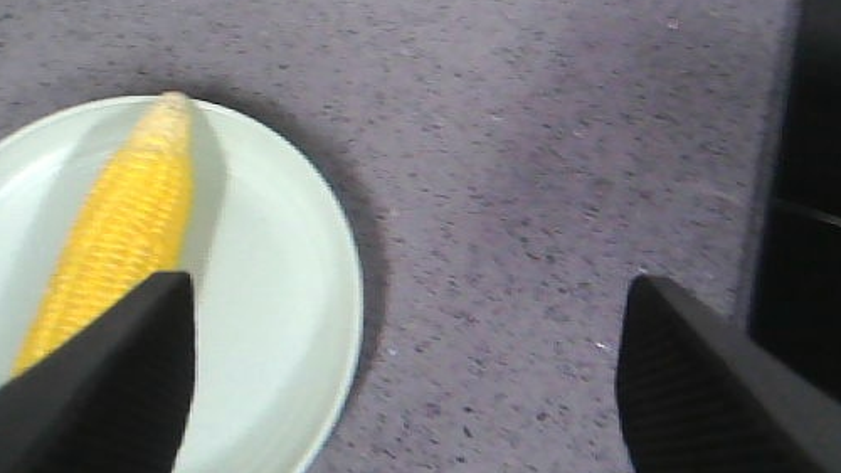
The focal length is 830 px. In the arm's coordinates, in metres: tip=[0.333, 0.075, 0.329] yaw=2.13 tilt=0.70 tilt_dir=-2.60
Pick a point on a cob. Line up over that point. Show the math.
Cob: pixel (128, 233)
Going straight down, the gripper lands at: (386, 384)
Gap right in the picture ~ -0.106 m
Gap up in the picture ~ 0.056 m
Picture right, in the arm's axes = (cos(yaw), sin(yaw)) = (cos(2.13), sin(2.13)) = (-0.531, 0.848)
Picture up, in the arm's axes = (-sin(yaw), cos(yaw)) = (-0.848, -0.531)
Move = gap right * picture right + gap up * picture up = -0.106 * (-0.531, 0.848) + 0.056 * (-0.848, -0.531) = (0.009, -0.120) m
Target = tip + move = (0.333, 0.075) + (0.009, -0.120) = (0.342, -0.045) m
Length of the move = sqrt(0.009**2 + (-0.120)**2) = 0.120 m
Lined up before moving (within 0.02 m)? 0.120 >= 0.02, so no
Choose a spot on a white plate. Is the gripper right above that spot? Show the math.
White plate: pixel (273, 266)
Going straight down, the gripper lands at: (386, 384)
Gap right in the picture ~ -0.052 m
Gap up in the picture ~ 0.049 m
Picture right, in the arm's axes = (cos(yaw), sin(yaw)) = (cos(2.13), sin(2.13)) = (-0.531, 0.848)
Picture up, in the arm's axes = (-sin(yaw), cos(yaw)) = (-0.848, -0.531)
Move = gap right * picture right + gap up * picture up = -0.052 * (-0.531, 0.848) + 0.049 * (-0.848, -0.531) = (-0.014, -0.070) m
Target = tip + move = (0.333, 0.075) + (-0.014, -0.070) = (0.319, 0.005) m
Length of the move = sqrt((-0.014)**2 + (-0.070)**2) = 0.071 m
Lined up (within 0.02 m)? 0.071 >= 0.02, so no
